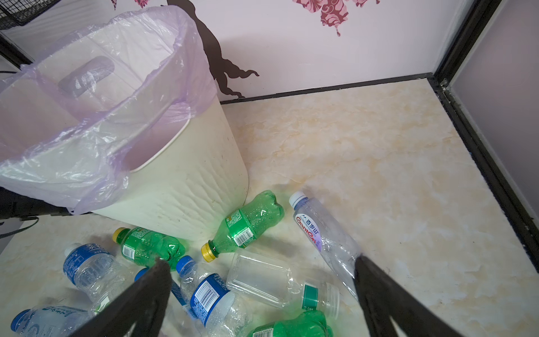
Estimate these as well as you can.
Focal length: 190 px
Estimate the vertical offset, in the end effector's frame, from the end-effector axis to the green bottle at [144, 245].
20.2 cm down

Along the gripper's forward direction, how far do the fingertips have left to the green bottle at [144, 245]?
about 18.7 cm

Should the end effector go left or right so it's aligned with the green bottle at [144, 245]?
left

